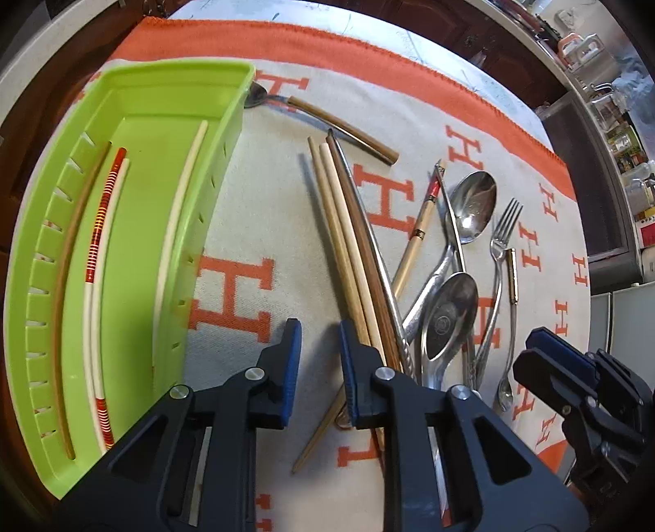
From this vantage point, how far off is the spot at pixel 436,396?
It's roughly 6.7 cm from the lens.

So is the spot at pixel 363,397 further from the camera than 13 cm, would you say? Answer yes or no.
no

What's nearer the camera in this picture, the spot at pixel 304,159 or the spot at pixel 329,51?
The spot at pixel 304,159 sits closer.

